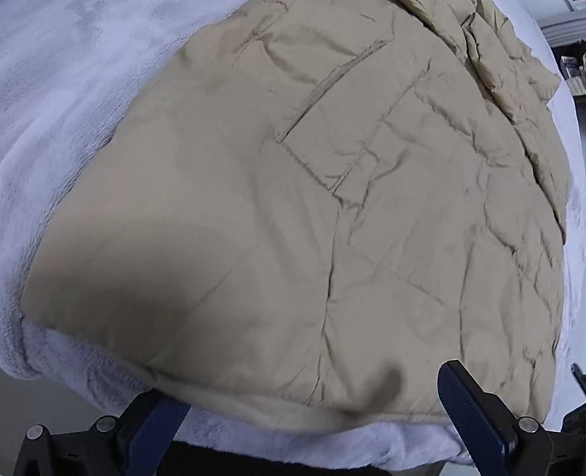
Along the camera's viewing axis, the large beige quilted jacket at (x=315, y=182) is 13.3 cm out.
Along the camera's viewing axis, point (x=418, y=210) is 15.9 cm out.
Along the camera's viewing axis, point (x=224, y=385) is 9.0 cm out.
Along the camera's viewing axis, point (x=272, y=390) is 9.9 cm out.
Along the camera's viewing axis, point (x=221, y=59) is 11.7 cm out.
